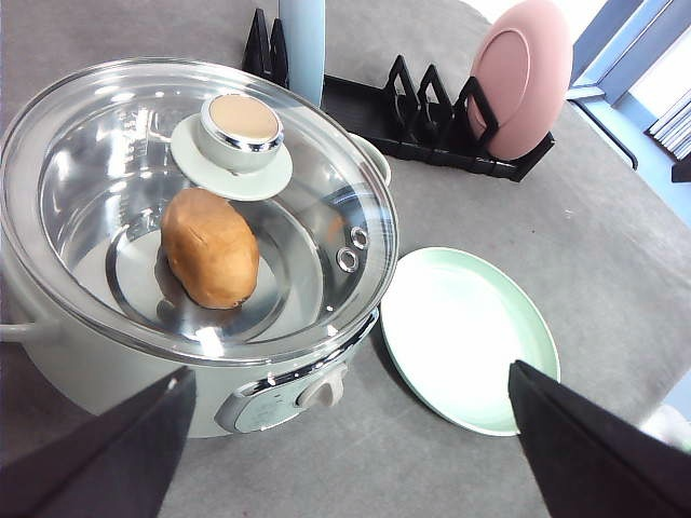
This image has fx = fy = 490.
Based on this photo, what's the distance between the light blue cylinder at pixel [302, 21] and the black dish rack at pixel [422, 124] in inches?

10.2

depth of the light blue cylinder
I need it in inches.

17.6

